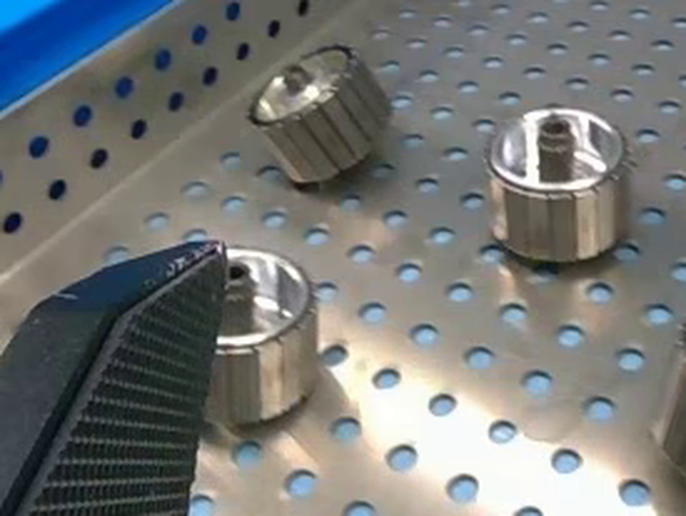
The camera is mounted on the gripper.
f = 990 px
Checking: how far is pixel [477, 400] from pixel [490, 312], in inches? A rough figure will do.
Around 1 inch.
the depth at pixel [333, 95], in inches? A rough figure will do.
Approximately 11 inches.
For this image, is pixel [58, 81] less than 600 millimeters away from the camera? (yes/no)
yes
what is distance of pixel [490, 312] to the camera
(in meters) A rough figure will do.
Approximately 0.26 meters.
